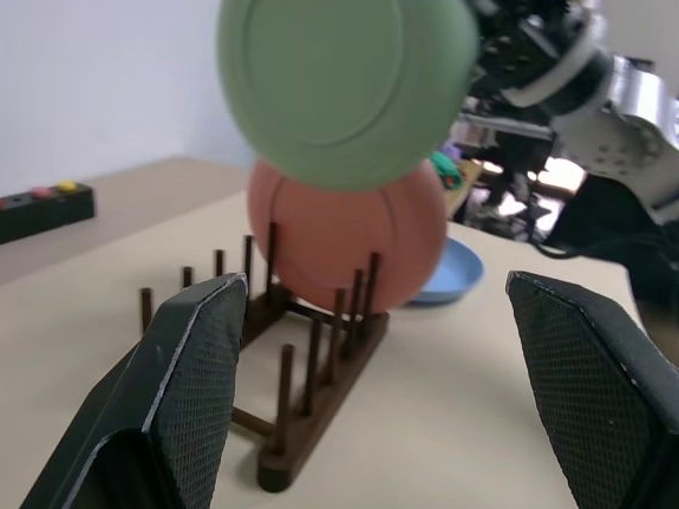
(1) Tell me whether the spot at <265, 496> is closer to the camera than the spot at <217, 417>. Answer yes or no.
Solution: no
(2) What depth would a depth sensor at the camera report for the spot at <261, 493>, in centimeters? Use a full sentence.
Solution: Looking through the camera, the spot at <261, 493> is about 26.9 centimeters away.
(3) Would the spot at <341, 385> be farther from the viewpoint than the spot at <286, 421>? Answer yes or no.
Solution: yes
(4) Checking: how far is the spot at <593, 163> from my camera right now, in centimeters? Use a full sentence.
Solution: The spot at <593, 163> sits 31.1 centimeters from the camera.
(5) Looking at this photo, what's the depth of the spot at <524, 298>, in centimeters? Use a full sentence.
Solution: In camera coordinates, the spot at <524, 298> has a depth of 9.5 centimeters.
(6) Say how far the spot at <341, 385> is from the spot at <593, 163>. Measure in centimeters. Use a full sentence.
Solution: The real-world distance between the spot at <341, 385> and the spot at <593, 163> is approximately 23.3 centimeters.
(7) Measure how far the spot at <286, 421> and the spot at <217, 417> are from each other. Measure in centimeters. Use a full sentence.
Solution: distance from the spot at <286, 421> to the spot at <217, 417> is roughly 20.5 centimeters
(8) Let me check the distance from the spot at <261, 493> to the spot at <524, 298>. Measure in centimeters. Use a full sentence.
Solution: A straight line from the spot at <261, 493> to the spot at <524, 298> would be 23.3 centimeters long.
